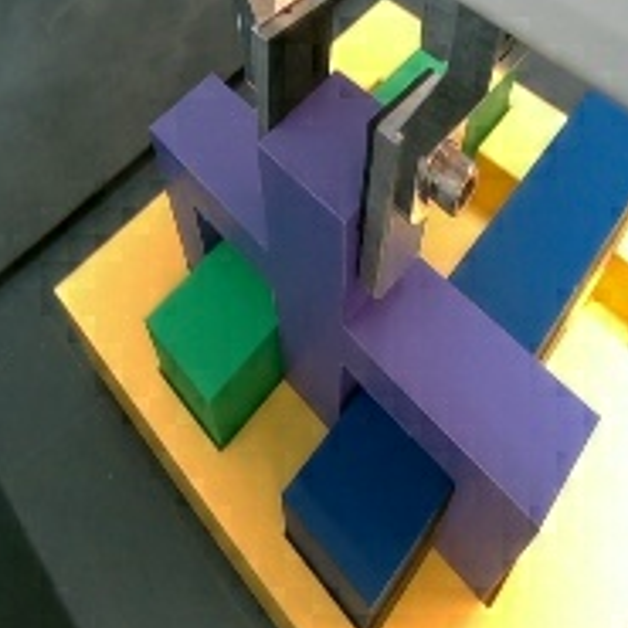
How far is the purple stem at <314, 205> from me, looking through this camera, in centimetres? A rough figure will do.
~13 centimetres.
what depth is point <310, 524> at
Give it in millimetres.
~146 millimetres.
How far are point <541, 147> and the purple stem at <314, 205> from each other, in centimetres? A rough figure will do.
~18 centimetres.
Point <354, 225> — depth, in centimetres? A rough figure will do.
~13 centimetres.
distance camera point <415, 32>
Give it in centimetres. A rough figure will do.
~31 centimetres.
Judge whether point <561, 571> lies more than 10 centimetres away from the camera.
Yes.
